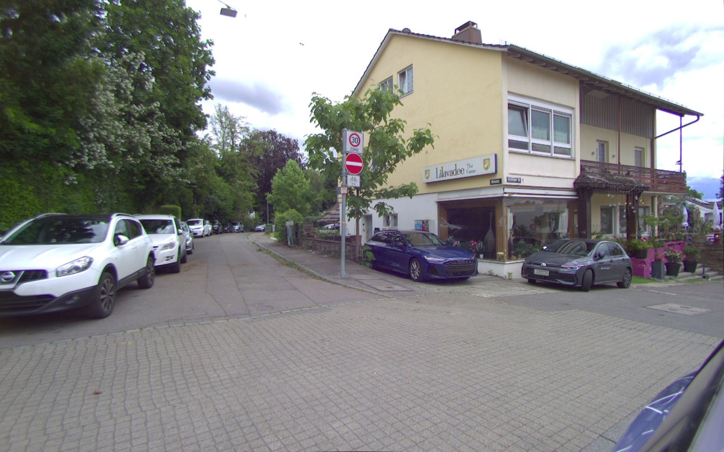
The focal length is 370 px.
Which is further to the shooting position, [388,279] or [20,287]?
[388,279]

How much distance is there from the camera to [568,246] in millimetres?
12429

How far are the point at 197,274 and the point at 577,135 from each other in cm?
1406

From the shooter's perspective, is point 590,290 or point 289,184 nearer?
point 590,290

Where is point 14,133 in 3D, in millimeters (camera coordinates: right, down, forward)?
(-6936, -1727, 7582)

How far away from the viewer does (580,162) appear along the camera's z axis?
664 inches

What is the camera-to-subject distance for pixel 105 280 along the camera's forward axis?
5676mm

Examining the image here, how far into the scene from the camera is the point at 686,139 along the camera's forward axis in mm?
19427

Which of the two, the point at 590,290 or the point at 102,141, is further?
the point at 102,141

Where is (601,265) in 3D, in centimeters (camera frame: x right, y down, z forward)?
(698, 121, 1070)

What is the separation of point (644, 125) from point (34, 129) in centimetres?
2548

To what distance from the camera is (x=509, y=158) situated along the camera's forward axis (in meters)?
12.1

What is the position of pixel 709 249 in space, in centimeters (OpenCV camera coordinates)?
(1786, 134, 1898)

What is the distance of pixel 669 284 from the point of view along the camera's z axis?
13.3 m

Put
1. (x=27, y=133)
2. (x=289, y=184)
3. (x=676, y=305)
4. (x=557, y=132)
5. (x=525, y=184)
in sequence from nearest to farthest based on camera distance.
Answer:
(x=27, y=133) < (x=676, y=305) < (x=525, y=184) < (x=557, y=132) < (x=289, y=184)

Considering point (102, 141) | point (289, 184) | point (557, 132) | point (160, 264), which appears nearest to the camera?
point (160, 264)

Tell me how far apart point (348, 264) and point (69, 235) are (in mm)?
7400

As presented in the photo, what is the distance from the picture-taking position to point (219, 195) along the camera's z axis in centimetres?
4384

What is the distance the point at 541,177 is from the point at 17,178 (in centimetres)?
1449

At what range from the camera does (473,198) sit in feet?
43.3

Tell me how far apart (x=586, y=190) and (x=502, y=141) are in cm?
462

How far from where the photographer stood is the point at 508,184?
12.2 metres

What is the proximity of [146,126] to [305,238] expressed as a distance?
29.3 ft
